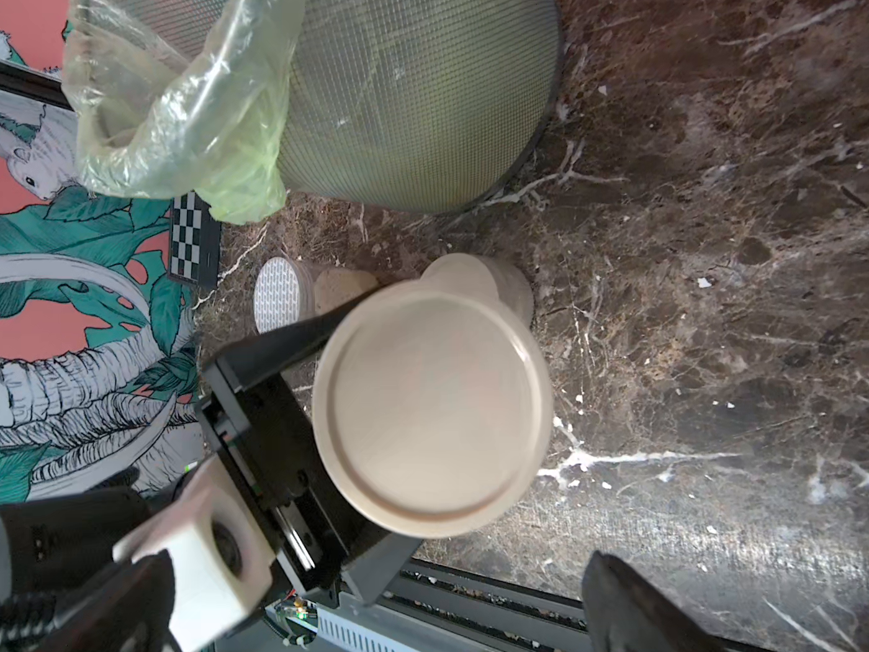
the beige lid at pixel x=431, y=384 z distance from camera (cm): 14
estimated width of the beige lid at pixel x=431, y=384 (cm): 8
